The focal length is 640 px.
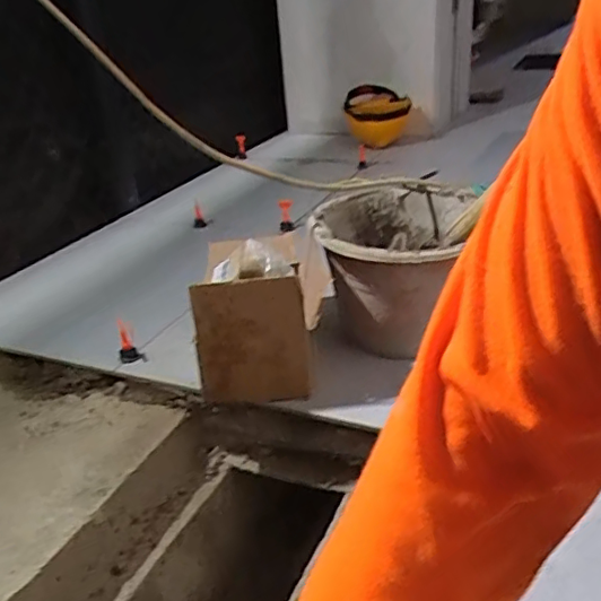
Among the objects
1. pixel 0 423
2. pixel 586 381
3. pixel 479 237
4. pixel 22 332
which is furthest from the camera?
pixel 22 332

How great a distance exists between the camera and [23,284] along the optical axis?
4.462 ft

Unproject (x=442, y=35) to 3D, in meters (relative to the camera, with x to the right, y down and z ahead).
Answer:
(0.479, -0.895, 2.145)

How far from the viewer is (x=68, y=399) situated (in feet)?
3.34

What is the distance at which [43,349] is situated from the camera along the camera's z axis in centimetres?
138.1

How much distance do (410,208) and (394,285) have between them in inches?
10.38

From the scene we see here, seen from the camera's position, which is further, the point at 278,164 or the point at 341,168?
the point at 278,164

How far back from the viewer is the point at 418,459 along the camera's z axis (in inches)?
10.89

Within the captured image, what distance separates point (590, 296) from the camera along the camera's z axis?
0.25 metres

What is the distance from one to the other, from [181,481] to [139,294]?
0.66 meters

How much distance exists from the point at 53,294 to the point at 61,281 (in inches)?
1.29

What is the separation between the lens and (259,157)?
2.34 meters

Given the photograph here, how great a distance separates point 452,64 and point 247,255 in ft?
5.47

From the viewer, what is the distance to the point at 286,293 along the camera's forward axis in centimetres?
81.5

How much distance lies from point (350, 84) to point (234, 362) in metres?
1.82

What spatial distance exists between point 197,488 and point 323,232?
1.427ft

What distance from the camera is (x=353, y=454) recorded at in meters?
0.91

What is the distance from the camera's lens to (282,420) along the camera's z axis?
0.91m

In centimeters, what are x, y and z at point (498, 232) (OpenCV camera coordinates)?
(8.9, -3.1, 28.4)

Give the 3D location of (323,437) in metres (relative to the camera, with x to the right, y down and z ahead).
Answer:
(0.033, 0.196, 0.905)

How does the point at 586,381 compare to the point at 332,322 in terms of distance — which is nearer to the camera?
the point at 586,381

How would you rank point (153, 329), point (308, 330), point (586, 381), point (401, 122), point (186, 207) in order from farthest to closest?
point (401, 122)
point (186, 207)
point (153, 329)
point (308, 330)
point (586, 381)

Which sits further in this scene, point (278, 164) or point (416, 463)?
point (278, 164)
